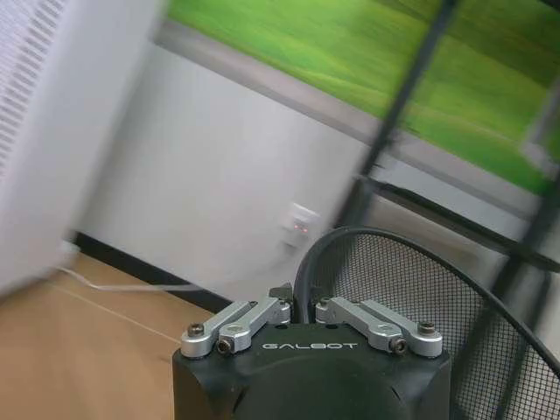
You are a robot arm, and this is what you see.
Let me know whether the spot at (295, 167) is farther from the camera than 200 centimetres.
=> no
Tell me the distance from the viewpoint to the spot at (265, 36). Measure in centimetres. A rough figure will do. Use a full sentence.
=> The camera sees the spot at (265, 36) at a depth of 101 centimetres.
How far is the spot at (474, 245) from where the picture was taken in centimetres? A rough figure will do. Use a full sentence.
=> The z-distance from the camera to the spot at (474, 245) is 109 centimetres.
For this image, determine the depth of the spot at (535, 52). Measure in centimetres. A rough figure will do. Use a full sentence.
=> Measured from the camera, the spot at (535, 52) is 101 centimetres away.
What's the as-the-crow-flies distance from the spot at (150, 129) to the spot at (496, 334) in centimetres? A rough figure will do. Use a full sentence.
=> The spot at (150, 129) and the spot at (496, 334) are 120 centimetres apart.
